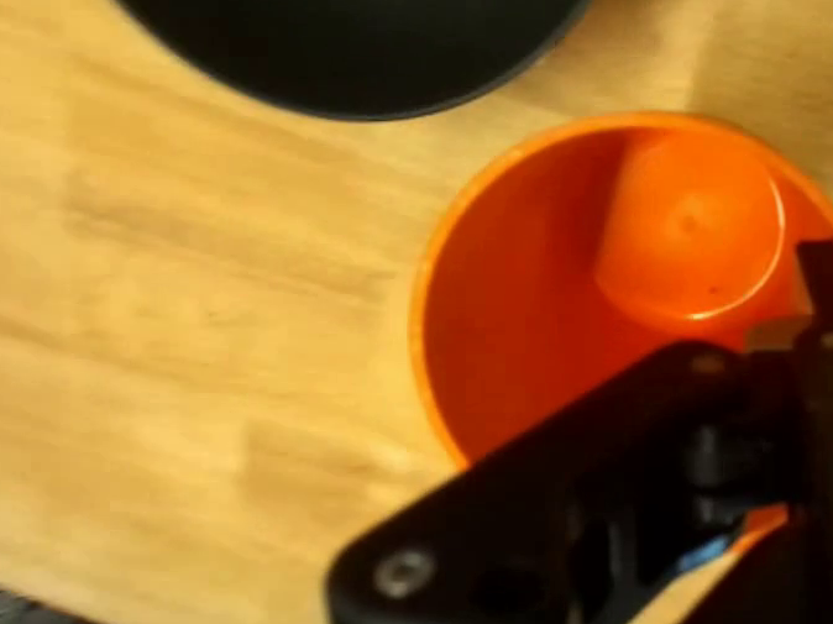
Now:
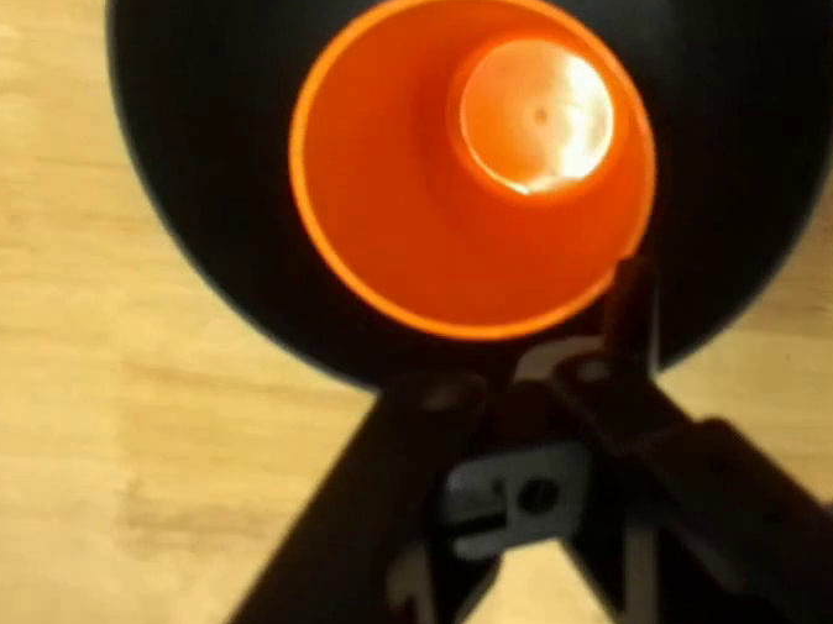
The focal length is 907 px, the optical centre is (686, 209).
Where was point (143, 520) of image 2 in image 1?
[84, 205]
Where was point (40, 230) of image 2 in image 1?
out of view
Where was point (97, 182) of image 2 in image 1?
out of view
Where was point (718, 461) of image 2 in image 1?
on the gripper
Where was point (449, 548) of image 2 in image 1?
on the gripper
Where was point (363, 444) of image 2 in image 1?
on the gripper
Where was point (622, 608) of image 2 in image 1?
on the gripper
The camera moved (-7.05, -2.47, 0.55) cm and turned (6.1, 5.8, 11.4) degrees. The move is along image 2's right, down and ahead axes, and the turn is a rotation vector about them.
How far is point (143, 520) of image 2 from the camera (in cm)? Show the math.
Match in image 1: (84, 205)
Lens distortion: small
With the camera's turn undone = (84, 205) rotated by (-6.1, -5.8, -11.4) degrees = (-44, 445)
Parallax in x = -44 - 143 = -187 px
Pixels from centre = -44 - 686 = -730 px
Depth = (focal length * move right - pixels from centre * move ahead) / parallax = (907 * (-7.05) - (-730) * 0.55) / (-187) = (-6394.35 - (-401.5)) / (-187) = -5992.85 / (-187) = 32.0 cm
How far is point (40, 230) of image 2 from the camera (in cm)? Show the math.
Match in image 1: out of view, so can't triangulate
Depth ≈ 29.1 cm
